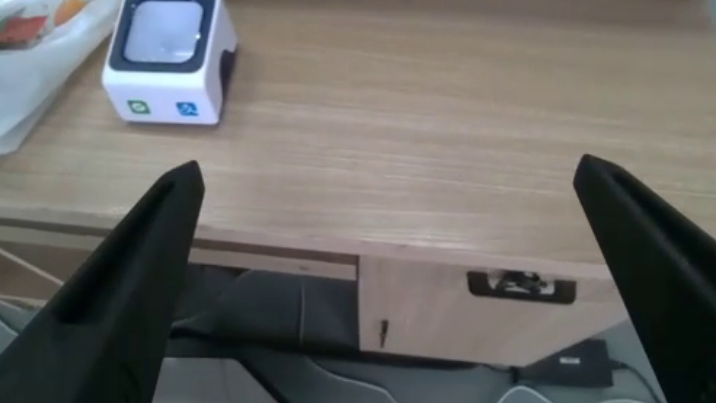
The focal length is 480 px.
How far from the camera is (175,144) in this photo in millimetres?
445

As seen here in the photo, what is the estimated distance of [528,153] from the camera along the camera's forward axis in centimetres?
44.9

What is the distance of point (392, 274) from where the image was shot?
1.697 ft

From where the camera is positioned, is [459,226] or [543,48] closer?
[459,226]

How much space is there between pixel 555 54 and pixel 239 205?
1.190ft

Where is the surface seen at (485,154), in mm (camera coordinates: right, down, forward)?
(120, -44, 447)

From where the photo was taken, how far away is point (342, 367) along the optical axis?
1.084 metres

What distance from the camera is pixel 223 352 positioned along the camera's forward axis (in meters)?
1.039

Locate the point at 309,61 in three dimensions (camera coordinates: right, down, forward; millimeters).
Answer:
(-50, -146, 493)

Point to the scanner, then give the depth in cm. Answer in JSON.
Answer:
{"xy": [166, 60], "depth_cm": 41.5}

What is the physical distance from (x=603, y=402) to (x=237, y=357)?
81.4 centimetres

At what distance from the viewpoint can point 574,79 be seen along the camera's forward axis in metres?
0.490

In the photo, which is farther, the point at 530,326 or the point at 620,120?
the point at 530,326

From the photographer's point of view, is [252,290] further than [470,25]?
Yes

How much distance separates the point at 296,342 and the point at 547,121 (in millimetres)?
770

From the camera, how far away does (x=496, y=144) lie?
17.79 inches

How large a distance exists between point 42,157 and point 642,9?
650 mm

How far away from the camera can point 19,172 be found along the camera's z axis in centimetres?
43.1
